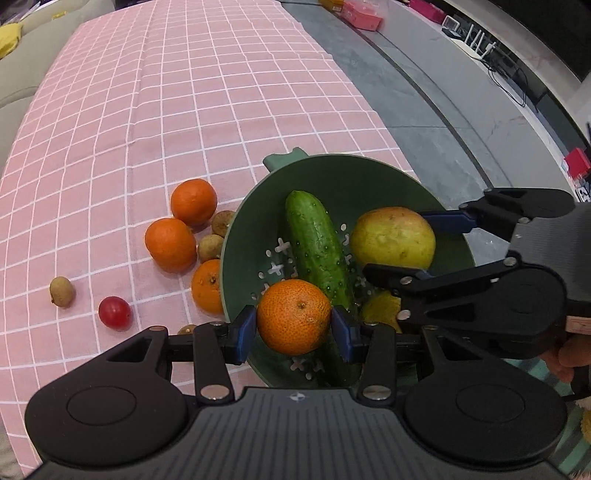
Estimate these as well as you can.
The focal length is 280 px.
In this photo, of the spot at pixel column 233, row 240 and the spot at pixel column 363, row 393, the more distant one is the spot at pixel column 233, row 240.
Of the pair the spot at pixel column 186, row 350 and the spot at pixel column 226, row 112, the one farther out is the spot at pixel column 226, row 112.
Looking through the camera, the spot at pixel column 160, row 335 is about 87 mm away.
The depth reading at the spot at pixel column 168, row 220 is 204 mm.
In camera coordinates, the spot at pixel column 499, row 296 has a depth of 98 mm.
